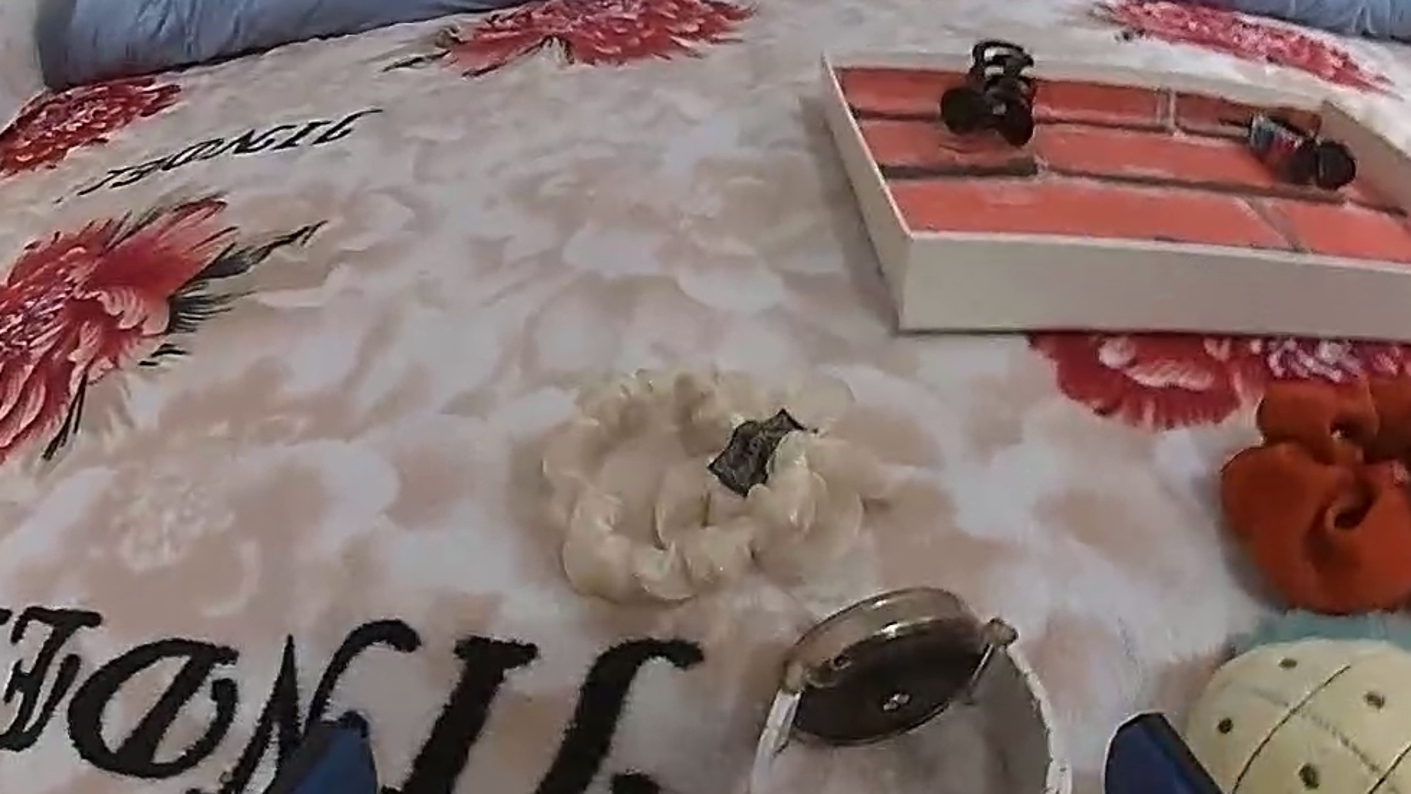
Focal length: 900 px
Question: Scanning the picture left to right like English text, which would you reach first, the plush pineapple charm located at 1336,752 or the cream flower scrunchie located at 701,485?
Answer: the cream flower scrunchie

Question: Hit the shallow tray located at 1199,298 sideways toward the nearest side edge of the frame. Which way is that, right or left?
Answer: right

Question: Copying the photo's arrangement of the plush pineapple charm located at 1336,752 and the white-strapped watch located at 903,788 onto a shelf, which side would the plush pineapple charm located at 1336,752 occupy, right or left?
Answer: right

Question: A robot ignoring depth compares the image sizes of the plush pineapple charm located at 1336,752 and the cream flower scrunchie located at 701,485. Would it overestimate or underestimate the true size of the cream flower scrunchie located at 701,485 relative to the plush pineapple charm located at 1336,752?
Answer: underestimate

